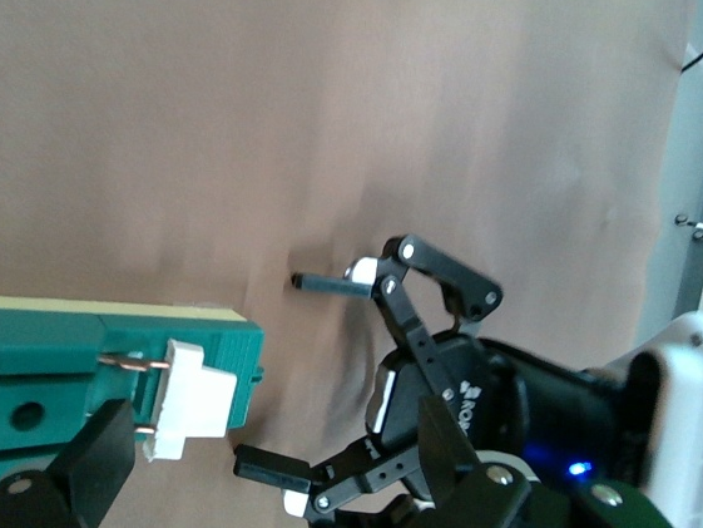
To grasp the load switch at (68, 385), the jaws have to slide left.
